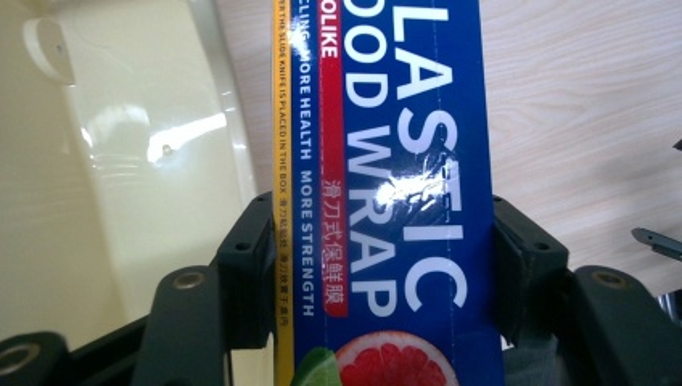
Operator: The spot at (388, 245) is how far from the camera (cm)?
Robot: 8.5 centimetres or so.
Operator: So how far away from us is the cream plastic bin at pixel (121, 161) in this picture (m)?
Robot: The camera is 0.304 metres from the cream plastic bin at pixel (121, 161).
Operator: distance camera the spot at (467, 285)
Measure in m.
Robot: Roughly 0.085 metres from the viewpoint.
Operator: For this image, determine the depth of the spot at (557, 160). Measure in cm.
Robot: 38.2 centimetres.
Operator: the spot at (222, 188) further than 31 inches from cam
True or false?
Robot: false
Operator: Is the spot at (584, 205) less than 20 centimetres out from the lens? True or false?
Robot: false
